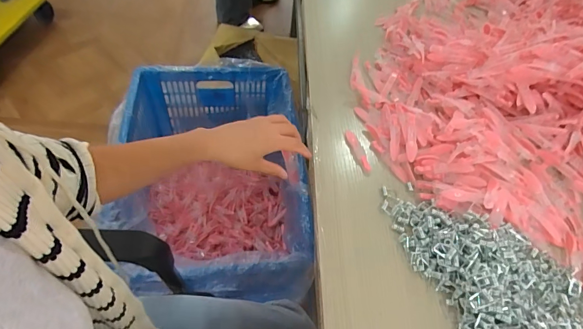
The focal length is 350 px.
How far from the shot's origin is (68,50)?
1.708 m

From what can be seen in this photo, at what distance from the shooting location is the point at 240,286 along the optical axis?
2.478 ft

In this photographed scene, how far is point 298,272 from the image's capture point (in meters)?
0.768

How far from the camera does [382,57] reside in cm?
65.9

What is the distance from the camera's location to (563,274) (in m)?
0.410

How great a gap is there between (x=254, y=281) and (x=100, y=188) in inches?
17.10

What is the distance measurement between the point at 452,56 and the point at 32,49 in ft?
6.355

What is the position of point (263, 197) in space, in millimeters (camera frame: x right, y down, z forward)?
(-92, 107, 1136)

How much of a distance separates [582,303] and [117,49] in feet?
7.287

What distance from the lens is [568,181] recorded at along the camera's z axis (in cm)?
49.8

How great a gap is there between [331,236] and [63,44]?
1853 mm

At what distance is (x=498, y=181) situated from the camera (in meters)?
0.463

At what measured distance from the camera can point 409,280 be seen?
15.83 inches

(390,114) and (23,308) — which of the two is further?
(390,114)

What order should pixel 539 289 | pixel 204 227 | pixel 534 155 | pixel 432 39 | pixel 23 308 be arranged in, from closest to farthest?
pixel 23 308 → pixel 539 289 → pixel 534 155 → pixel 432 39 → pixel 204 227

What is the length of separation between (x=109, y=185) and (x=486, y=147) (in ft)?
1.648

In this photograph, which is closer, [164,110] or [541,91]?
[541,91]

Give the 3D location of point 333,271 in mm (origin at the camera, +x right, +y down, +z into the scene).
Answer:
(49, 125, 404)

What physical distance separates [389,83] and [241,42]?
1171 millimetres

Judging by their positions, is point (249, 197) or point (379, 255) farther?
point (249, 197)

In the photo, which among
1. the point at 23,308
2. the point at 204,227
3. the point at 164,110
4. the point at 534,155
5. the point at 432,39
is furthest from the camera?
the point at 164,110

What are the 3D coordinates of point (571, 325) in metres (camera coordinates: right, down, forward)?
(0.299, 0.171, 0.369)

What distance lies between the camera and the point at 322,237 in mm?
428
